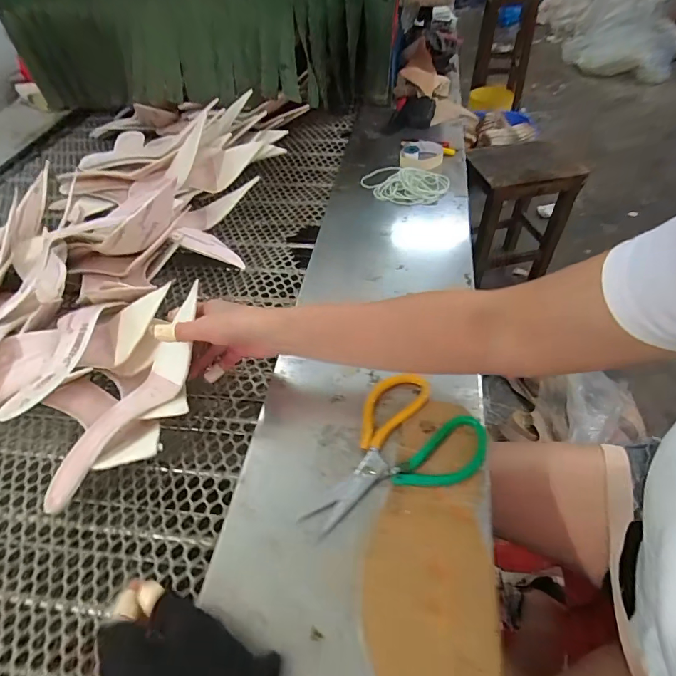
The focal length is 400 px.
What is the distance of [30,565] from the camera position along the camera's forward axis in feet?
1.247

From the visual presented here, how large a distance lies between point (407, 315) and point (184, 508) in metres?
0.278

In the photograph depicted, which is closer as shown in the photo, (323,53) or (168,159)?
(168,159)

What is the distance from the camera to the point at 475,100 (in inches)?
85.80

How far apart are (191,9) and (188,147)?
14.39 inches

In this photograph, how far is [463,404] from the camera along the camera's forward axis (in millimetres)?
424

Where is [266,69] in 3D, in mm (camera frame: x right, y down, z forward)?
(-148, -556, 856)

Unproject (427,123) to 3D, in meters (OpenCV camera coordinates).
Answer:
(0.190, -0.455, 0.864)

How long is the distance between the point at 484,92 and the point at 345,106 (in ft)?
5.506

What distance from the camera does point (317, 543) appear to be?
0.345 m

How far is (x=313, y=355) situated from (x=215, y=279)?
306 mm

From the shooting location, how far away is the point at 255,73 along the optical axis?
953 mm

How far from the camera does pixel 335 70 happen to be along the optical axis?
3.123 ft

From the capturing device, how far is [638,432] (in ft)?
3.452

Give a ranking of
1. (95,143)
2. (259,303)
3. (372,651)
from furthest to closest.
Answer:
(95,143), (259,303), (372,651)

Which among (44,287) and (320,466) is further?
(44,287)

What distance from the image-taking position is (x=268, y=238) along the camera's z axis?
0.689 m

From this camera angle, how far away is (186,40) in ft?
3.099

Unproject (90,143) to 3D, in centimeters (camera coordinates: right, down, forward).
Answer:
(-59.5, -46.7, 100.4)

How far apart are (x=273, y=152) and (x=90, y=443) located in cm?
62.4

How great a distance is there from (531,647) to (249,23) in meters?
1.216

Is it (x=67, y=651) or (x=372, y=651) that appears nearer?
(x=372, y=651)

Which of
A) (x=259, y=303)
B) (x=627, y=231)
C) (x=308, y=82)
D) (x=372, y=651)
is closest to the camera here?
(x=372, y=651)
